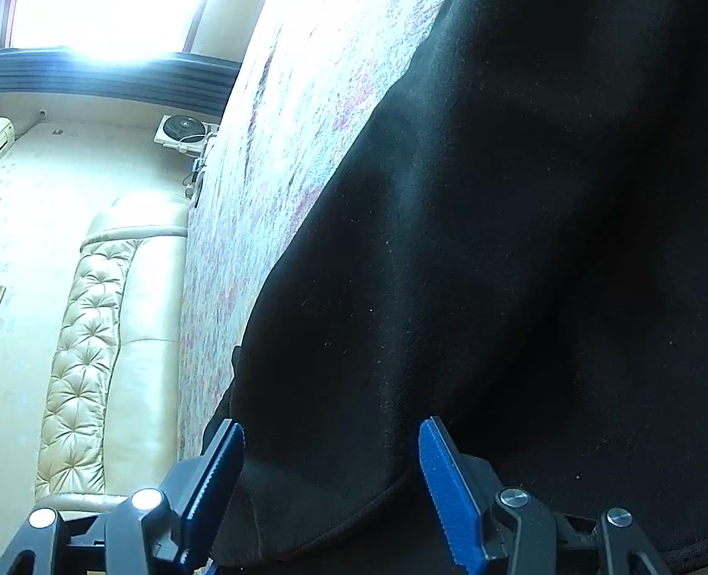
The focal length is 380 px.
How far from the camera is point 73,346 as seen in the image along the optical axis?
1225 mm

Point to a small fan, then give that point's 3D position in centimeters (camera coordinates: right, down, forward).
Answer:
(186,131), at (-121.8, -119.8, 243.6)

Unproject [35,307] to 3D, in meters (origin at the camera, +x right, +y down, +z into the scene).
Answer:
(-1.625, 0.046, 1.420)

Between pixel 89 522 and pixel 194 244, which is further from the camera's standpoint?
pixel 194 244

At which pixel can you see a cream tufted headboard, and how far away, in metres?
[99,355], 1.229 metres

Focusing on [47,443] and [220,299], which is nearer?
[220,299]

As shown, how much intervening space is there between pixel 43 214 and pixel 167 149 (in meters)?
1.119

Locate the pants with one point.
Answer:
(546, 252)

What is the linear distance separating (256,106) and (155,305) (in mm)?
1056

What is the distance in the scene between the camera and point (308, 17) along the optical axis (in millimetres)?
481

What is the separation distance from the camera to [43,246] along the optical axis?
64.47 inches

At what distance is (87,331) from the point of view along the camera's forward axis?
1281 mm

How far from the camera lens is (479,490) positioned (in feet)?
0.243

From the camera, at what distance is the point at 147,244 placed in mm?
1600

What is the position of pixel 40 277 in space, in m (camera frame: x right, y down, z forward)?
(-1.692, -0.114, 1.525)

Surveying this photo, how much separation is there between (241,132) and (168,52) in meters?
2.377

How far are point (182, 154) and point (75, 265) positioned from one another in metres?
1.295

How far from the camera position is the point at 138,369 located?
1.219 metres

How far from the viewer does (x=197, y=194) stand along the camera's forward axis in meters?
1.724

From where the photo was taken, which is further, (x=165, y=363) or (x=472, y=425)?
(x=165, y=363)
